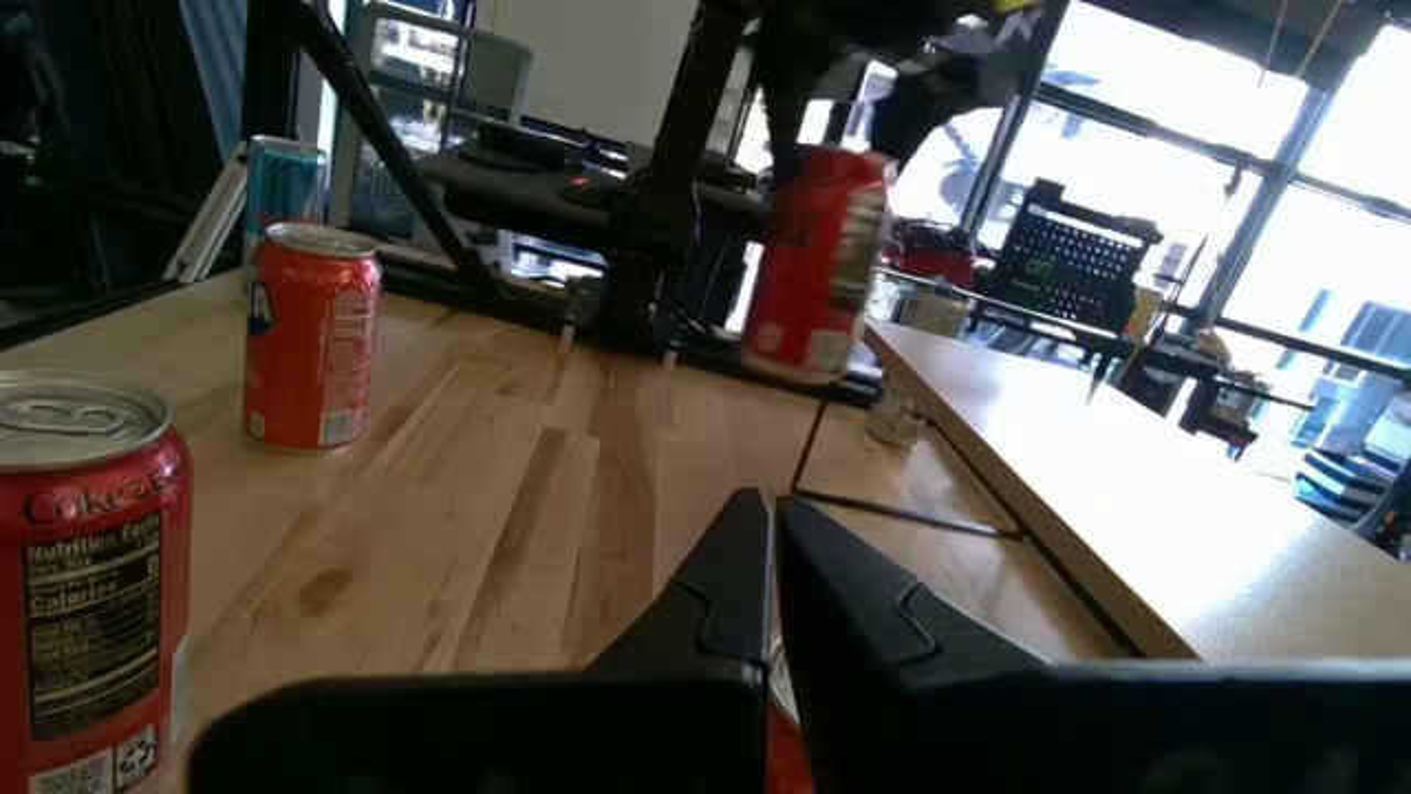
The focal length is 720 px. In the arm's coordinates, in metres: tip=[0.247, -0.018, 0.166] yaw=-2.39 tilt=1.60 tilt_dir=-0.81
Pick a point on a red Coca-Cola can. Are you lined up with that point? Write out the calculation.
Red Coca-Cola can: at (830, 219)
Going straight down, the gripper lands: below the image
Offset right in the image ≈ 0.037 m
Offset up in the image ≈ 0.284 m
Image right, in the arm's axes = (cos(yaw), sin(yaw)) = (cos(-2.39), sin(-2.39)) = (-0.731, -0.683)
Image up, in the arm's axes = (-sin(yaw), cos(yaw)) = (0.683, -0.731)
Move = offset right * image right + offset up * image up = 0.037 * (-0.731, -0.683) + 0.284 * (0.683, -0.731) = (0.167, -0.233) m
Goal = tip + move = (0.247, -0.018) + (0.167, -0.233) = (0.414, -0.251) m
Length of the move = sqrt(0.167^2 + (-0.233)^2) = 0.287 m
Lined up (within 0.02 m)? 0.287 >= 0.02, so no
